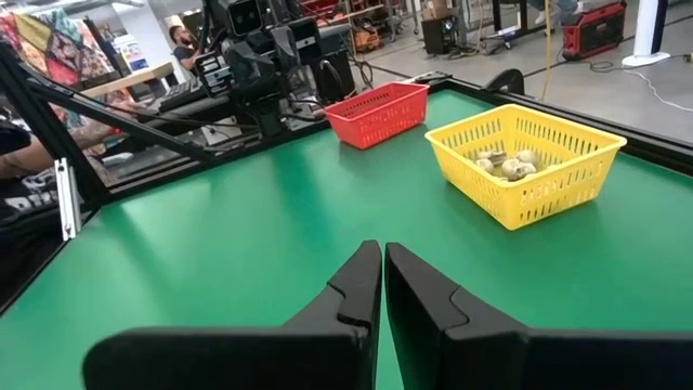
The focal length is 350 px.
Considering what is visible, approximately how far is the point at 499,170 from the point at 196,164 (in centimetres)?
55.4

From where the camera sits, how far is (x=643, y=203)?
0.956 feet

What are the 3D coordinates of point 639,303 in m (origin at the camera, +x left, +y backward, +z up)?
(-0.178, -0.215, -0.066)

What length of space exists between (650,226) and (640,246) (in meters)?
0.027

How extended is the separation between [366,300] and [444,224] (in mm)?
280

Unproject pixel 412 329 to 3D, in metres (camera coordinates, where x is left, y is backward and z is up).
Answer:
(-0.013, -0.073, -0.028)

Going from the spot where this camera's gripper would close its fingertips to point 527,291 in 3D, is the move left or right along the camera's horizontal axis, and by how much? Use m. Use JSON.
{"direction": "right", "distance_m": 0.113}

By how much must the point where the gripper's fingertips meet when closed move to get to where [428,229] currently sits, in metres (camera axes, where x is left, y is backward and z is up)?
(-0.063, -0.227, -0.012)

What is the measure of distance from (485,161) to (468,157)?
0.029 m

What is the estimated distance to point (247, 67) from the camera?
49.9 centimetres

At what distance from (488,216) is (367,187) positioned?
0.152 m

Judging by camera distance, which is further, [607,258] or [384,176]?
[384,176]

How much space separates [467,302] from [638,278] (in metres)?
0.237

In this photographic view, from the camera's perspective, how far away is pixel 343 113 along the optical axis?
63.3cm

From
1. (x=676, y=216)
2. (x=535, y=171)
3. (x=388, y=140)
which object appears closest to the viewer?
(x=676, y=216)

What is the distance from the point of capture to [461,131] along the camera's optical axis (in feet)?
1.287

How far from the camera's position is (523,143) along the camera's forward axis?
38.9 cm

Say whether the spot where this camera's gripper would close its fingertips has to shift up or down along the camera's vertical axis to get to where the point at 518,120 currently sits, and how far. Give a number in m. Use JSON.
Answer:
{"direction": "up", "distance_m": 0.103}

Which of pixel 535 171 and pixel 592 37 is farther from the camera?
pixel 592 37

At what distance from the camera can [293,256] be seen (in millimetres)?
360

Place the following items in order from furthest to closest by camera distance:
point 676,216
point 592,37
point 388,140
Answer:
point 592,37
point 388,140
point 676,216

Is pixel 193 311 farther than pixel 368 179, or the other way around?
pixel 368 179

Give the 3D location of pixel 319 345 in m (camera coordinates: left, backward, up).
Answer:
(0.003, -0.035, -0.015)

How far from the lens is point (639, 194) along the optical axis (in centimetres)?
30.1

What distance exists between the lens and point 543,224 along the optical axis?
302 mm

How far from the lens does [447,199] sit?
1.219ft

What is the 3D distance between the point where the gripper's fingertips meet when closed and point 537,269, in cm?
20.0
